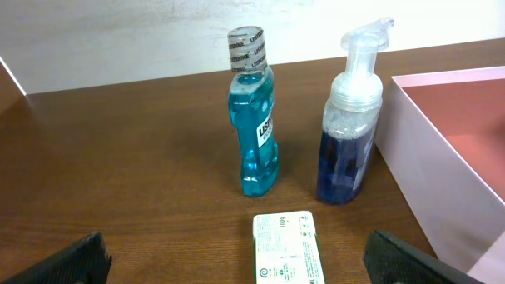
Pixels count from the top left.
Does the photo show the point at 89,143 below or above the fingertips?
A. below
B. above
B. above

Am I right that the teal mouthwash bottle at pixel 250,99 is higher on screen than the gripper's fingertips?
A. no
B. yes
B. yes

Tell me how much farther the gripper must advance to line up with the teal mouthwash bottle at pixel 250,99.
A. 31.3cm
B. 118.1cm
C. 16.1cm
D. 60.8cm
C. 16.1cm

